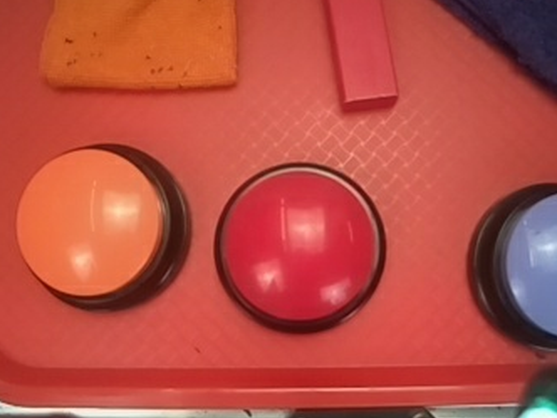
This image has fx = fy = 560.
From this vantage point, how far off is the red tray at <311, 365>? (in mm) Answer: 278 mm
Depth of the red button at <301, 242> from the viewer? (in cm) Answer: 25.5 cm
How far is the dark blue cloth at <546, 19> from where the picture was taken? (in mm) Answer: 283 mm
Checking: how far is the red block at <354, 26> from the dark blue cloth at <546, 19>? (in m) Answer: 0.100 m
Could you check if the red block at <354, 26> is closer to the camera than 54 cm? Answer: Yes
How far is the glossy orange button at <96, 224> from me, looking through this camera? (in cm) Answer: 26.3 cm
